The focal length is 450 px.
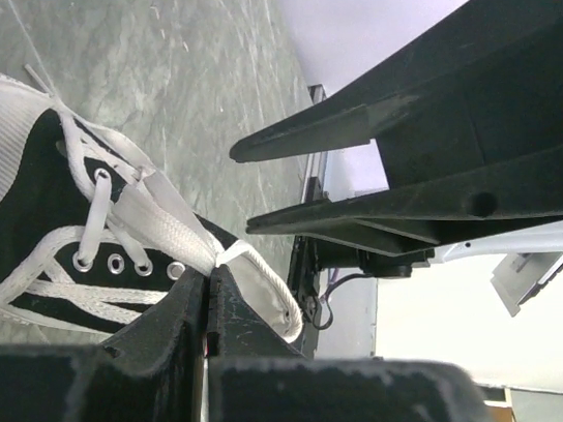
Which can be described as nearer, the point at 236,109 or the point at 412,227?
the point at 412,227

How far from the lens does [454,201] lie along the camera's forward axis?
154 millimetres

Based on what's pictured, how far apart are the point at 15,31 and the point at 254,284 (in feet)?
0.622

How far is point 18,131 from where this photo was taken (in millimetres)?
154

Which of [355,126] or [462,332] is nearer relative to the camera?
[355,126]

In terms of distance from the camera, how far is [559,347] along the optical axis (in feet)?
6.685

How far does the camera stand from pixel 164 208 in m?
0.116

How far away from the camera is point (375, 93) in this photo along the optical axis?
16.3 cm

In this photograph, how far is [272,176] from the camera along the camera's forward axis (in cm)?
50.8

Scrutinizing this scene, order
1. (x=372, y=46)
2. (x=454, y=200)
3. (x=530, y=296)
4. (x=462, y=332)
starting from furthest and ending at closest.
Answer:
(x=462, y=332) → (x=530, y=296) → (x=372, y=46) → (x=454, y=200)

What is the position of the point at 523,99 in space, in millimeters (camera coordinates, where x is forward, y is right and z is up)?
(155, 78, 36)

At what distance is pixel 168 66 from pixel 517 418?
2790 mm

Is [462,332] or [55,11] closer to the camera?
[55,11]

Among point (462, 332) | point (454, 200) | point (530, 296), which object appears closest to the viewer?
point (454, 200)

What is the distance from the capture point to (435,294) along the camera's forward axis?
1.741 metres

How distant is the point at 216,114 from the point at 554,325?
6.343ft

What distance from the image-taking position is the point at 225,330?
8.7 cm

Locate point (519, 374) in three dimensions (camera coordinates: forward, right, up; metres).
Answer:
(2.362, 1.181, -0.824)

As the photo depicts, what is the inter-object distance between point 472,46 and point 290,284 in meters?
0.405

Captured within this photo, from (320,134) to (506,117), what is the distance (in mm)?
64

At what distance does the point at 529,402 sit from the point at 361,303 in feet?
6.994

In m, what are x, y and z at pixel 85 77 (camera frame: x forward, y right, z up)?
(0.244, -0.112, 0.077)

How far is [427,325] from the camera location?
1.980 metres
